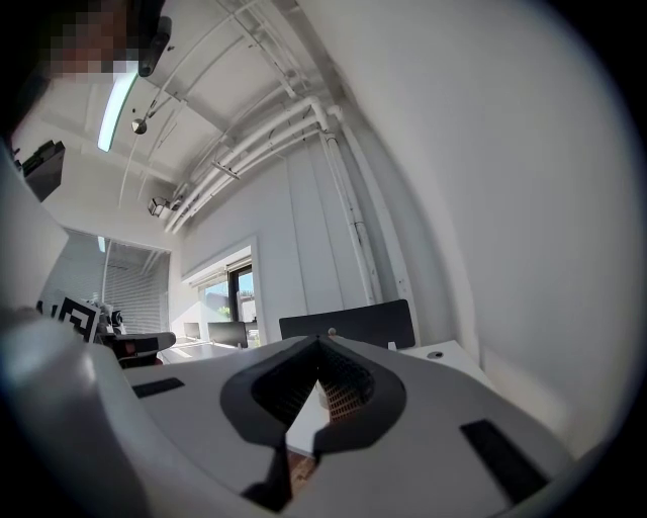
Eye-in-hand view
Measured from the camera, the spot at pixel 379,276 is 100.1 cm away.
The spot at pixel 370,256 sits 99.2 cm from the camera.
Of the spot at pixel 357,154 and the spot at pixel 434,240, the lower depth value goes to the spot at pixel 434,240.
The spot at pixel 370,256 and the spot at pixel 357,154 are 91.0 cm apart.
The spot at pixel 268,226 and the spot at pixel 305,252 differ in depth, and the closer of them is the spot at pixel 305,252.
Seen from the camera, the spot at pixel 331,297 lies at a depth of 113.0 cm.
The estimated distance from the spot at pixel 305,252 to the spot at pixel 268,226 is 56.6 cm.
